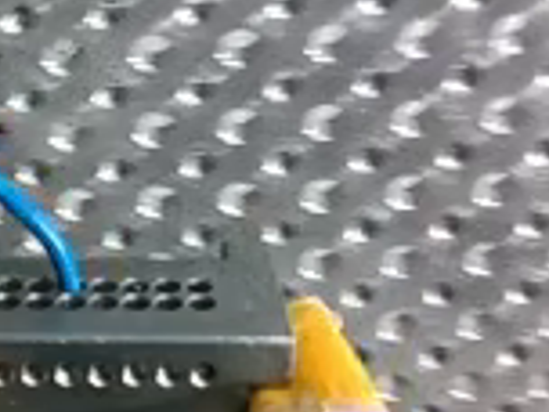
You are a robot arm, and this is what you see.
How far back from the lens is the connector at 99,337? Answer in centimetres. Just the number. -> 11.5
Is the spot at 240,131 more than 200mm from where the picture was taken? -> yes
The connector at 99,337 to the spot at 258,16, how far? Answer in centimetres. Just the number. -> 14.1
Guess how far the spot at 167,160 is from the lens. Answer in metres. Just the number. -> 0.261
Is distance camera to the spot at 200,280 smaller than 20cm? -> yes
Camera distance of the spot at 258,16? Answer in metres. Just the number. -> 0.243
